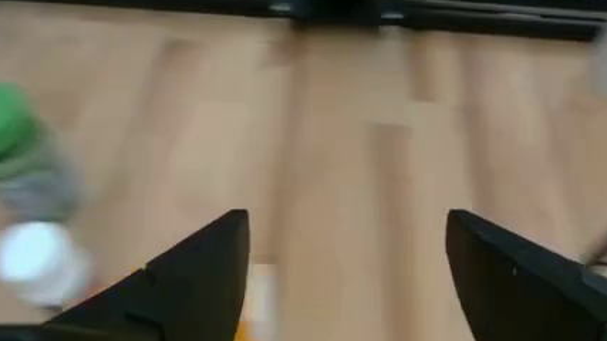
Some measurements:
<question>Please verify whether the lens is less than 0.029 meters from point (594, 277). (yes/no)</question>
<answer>No</answer>
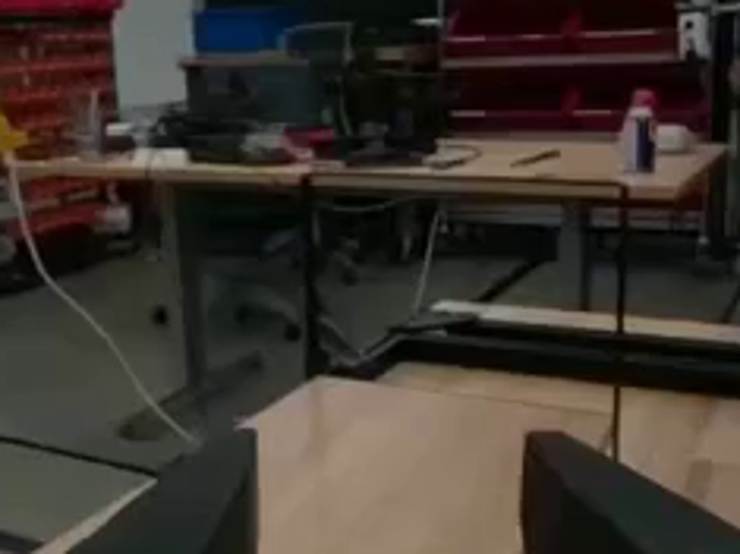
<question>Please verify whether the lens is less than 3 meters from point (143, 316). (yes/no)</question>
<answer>No</answer>
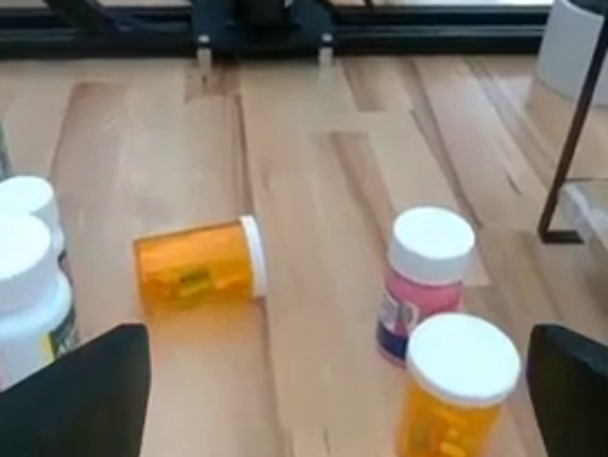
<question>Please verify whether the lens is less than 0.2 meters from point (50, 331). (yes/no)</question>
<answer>No</answer>
